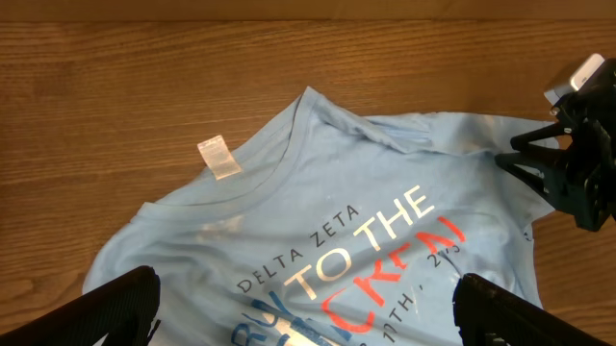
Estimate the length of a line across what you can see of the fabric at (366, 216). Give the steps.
Real size ≈ 44.1 cm
Edges: (136, 215), (537, 217)
Size in pixels = √((537 − 136)² + (217 − 215)²) = 401 px
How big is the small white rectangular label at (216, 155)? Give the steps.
Real size ≈ 4.4 cm
Edges: (207, 139), (229, 175)
Size in pixels = √((229 − 207)² + (175 − 139)²) = 42 px
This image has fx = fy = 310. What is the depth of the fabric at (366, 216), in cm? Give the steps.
Distance = focal length × real size / size in pixels = 310 × 44.1 / 401 = 34.1 cm
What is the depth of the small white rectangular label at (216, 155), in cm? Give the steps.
Distance = focal length × real size / size in pixels = 310 × 4.4 / 42 = 32.5 cm
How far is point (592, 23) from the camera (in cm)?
45.9
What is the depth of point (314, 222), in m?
0.325
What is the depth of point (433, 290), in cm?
33.2
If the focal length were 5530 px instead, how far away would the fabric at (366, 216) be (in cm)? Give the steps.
Distance = focal length × real size / size in pixels = 5530 × 44.1 / 401 = 608.2 cm
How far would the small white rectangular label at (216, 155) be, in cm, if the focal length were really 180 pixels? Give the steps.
Distance = focal length × real size / size in pixels = 180 × 4.4 / 42 = 18.9 cm
